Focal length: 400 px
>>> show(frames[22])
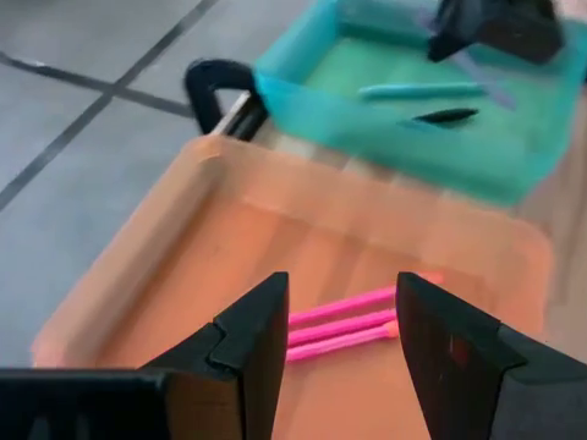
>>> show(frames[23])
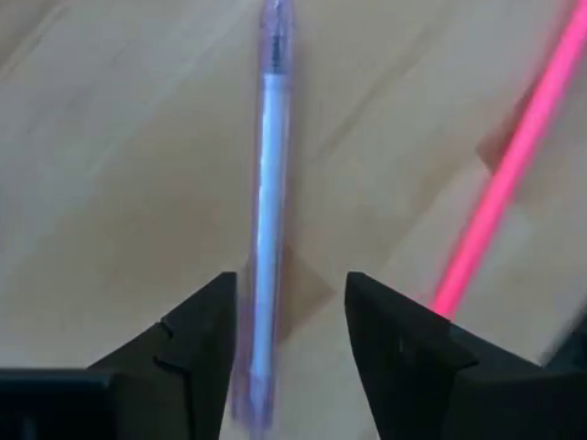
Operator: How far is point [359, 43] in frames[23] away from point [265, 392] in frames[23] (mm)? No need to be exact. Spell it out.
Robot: One hundred twenty millimetres.
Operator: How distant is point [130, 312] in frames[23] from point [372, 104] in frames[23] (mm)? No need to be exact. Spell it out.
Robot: One hundred one millimetres.
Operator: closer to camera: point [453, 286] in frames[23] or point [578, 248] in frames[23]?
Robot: Point [453, 286] in frames[23].
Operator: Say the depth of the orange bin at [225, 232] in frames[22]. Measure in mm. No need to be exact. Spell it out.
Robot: Three hundred twenty-eight millimetres.
